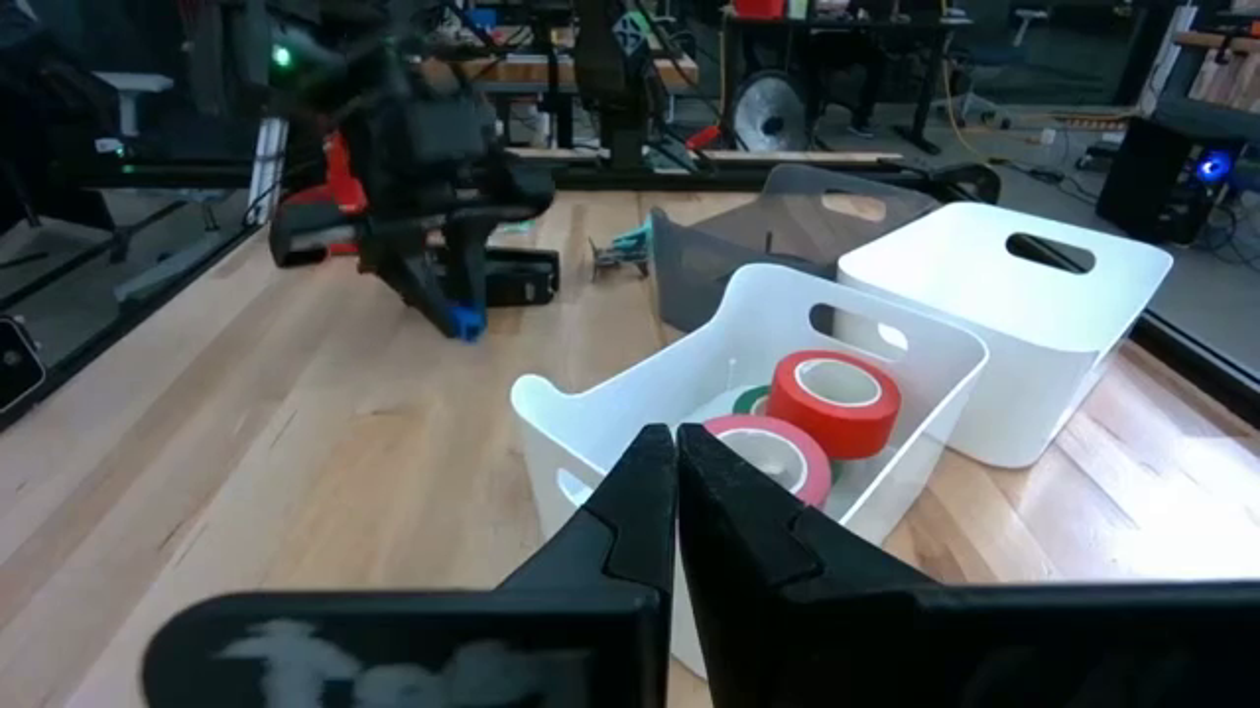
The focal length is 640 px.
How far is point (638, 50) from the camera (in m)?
0.657
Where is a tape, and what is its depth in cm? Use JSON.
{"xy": [833, 392], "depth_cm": 31.1}
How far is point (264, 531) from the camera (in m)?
0.296
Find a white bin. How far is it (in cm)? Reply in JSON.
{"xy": [579, 429], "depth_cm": 27.6}
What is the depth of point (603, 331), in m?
0.464
